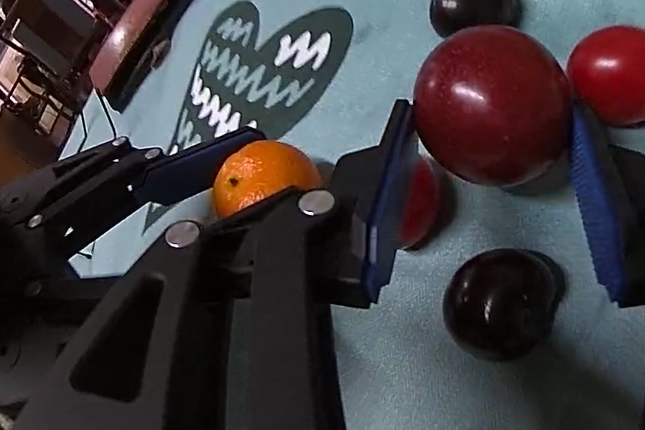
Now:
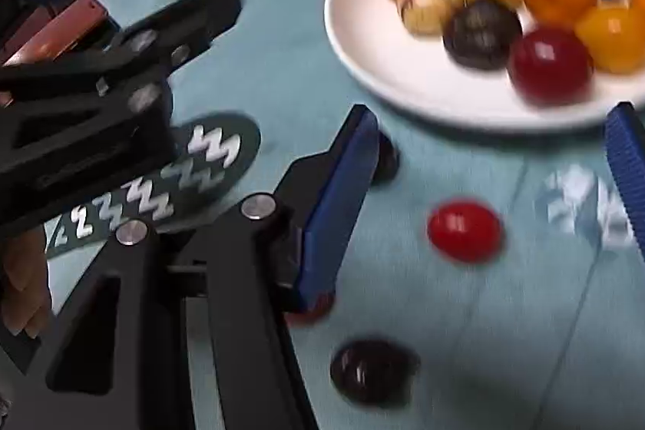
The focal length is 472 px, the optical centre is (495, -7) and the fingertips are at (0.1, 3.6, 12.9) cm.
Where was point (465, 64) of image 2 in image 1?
out of view
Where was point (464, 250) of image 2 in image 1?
[624, 96]
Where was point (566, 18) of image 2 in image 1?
out of view
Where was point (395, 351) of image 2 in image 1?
[534, 270]
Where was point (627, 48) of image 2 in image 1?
out of view
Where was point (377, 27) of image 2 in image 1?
out of view
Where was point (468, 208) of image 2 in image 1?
[621, 39]
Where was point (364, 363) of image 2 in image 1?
[491, 291]
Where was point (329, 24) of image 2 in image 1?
out of view
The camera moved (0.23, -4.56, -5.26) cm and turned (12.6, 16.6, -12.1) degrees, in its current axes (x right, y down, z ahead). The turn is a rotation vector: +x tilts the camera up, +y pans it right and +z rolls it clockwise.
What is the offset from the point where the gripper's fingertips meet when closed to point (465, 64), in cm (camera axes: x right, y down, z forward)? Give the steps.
Same point in image 1: out of view, so can't triangulate
Depth ≈ 25.9 cm
Right of the camera = (x − centre x) × depth ÷ focal length = (465 − 495) × 25.9 ÷ 472 = -1.6 cm
Down from the camera = (y − centre y) × depth ÷ focal length = (64 − (-7)) × 25.9 ÷ 472 = 3.9 cm
Offset = (right, down, depth) − fingertips = (-1.6, 3.9, 25.9) − (0.1, 3.6, 12.9) = (-1.7, 0.3, 13.0) cm
Between the fingers? no
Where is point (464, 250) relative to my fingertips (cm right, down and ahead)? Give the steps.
Same point in image 1: (624, 96)
Lens distortion: too large to triangulate
Depth ≈ 16.8 cm
Right of the camera ≈ -1.2 cm
Down from the camera ≈ 10.3 cm
Offset = (right, down, depth) − fingertips = (-1.2, 10.3, 16.8) − (0.1, 3.6, 12.9) = (-1.3, 6.7, 3.9) cm
Between the fingers? no
